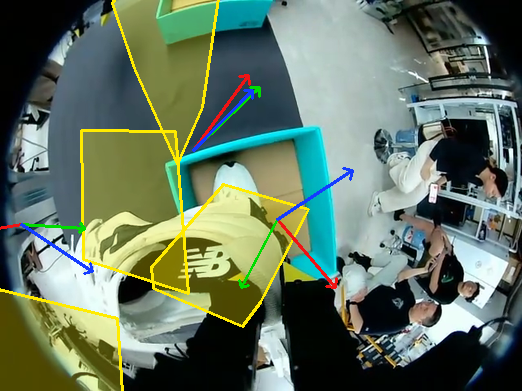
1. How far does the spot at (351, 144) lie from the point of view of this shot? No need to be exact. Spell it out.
One hundred forty centimetres.
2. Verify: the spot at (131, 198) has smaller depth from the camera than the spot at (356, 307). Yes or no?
Yes.
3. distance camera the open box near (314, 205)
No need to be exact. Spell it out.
Forty-three centimetres.
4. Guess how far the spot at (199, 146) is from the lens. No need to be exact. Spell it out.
Thirty-eight centimetres.
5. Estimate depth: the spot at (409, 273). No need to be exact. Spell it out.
One hundred two centimetres.
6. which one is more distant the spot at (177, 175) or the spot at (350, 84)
The spot at (350, 84).
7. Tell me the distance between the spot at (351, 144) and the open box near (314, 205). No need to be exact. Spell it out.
One hundred twenty-six centimetres.
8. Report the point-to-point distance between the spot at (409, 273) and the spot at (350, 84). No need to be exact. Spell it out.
One hundred eighty-two centimetres.
